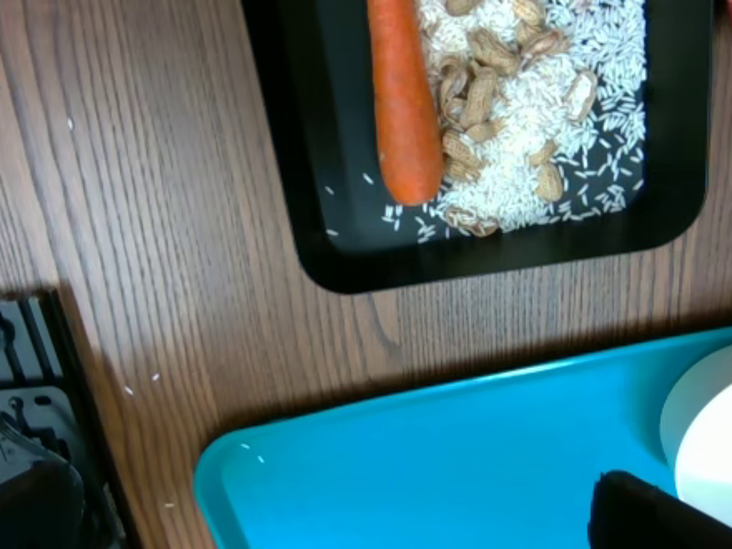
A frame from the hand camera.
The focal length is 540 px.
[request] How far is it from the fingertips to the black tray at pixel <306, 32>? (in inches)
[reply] 9.3
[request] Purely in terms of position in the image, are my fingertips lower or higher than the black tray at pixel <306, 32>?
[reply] lower
